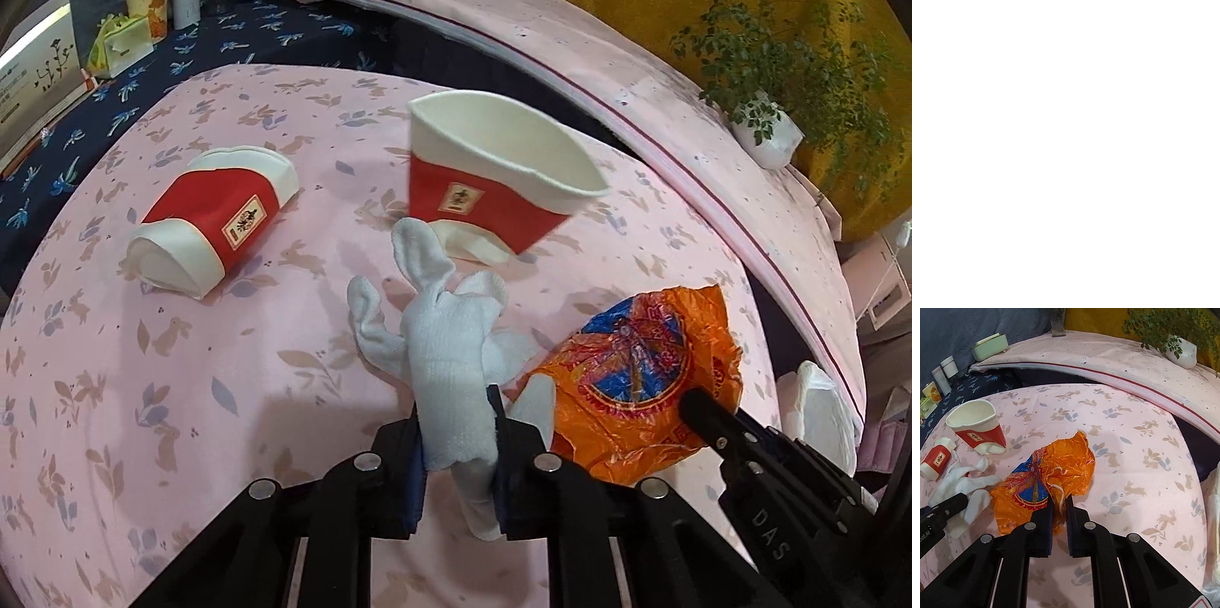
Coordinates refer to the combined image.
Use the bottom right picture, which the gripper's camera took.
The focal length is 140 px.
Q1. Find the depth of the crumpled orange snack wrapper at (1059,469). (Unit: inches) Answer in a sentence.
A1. Along the camera's viewing axis, the crumpled orange snack wrapper at (1059,469) is 4.4 inches out.

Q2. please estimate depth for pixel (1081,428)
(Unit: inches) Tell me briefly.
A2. The distance from the camera to pixel (1081,428) is 8.6 inches.

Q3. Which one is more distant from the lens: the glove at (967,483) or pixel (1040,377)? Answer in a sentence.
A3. Of the glove at (967,483) and pixel (1040,377), the one with the larger depth is pixel (1040,377).

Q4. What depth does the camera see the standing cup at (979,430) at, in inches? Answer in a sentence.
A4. The photo places the standing cup at (979,430) at a depth of 5.7 inches.

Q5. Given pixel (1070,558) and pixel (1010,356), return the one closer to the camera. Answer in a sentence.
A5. For pixel (1070,558) versus pixel (1010,356), closer to the camera is pixel (1070,558).

